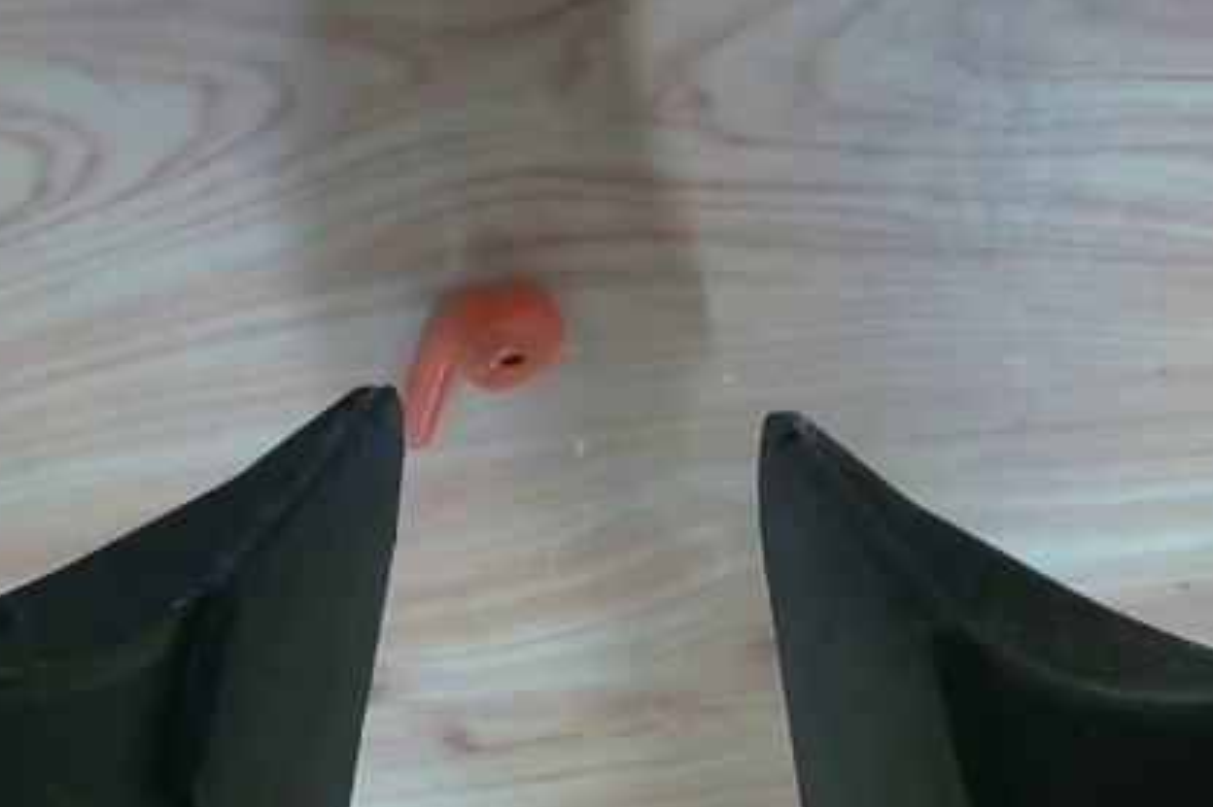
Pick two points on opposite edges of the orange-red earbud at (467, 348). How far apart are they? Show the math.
True size ≈ 1.4 cm
Edges: (442, 307), (492, 389)
Size in the image = √((492 − 442)² + (389 − 307)²) = 96 px
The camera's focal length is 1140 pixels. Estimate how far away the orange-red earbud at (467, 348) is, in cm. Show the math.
Distance from the camera = focal length × true size / size in the image = 1140 × 1.4 / 96 = 16.6 cm
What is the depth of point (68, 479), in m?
0.184
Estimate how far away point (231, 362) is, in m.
0.173
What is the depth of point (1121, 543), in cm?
18.7
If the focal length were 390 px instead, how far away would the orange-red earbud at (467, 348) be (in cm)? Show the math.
Distance from the camera = focal length × true size / size in the image = 390 × 1.4 / 96 = 5.7 cm
